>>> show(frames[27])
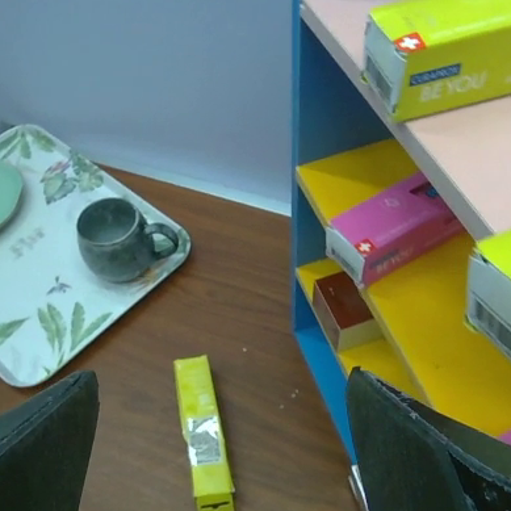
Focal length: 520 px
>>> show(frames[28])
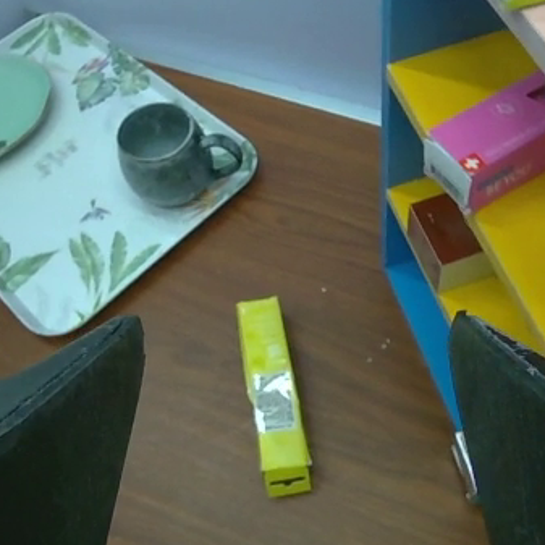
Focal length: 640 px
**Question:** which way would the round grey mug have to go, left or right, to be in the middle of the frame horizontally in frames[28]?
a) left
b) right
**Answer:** b)

